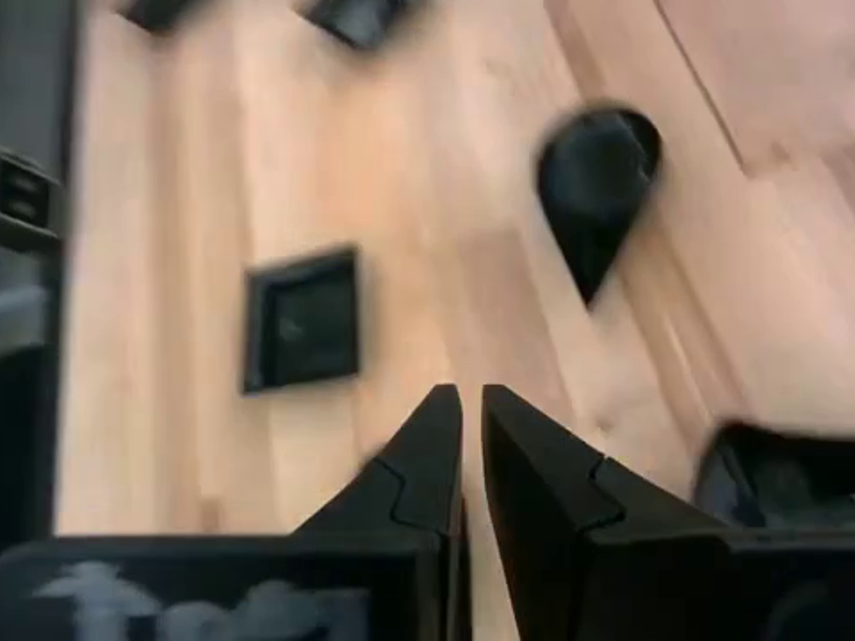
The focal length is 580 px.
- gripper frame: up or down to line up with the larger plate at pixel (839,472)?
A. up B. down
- B.
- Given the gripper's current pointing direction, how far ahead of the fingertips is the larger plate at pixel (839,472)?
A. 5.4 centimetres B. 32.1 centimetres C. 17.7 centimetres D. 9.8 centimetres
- A.
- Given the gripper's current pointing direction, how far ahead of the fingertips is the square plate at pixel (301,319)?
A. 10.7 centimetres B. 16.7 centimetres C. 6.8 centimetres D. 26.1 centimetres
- B.
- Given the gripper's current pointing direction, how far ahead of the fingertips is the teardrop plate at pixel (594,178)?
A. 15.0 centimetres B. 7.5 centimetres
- A.
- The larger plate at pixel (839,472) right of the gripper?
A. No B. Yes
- B.
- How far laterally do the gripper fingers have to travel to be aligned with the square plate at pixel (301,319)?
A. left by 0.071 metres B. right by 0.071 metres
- A.
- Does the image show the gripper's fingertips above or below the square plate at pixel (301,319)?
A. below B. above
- A.
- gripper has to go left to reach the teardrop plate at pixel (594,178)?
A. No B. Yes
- A.
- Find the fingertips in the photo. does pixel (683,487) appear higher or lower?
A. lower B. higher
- A.
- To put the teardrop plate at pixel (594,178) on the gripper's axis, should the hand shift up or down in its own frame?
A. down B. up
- B.
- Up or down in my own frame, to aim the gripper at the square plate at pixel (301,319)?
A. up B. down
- B.
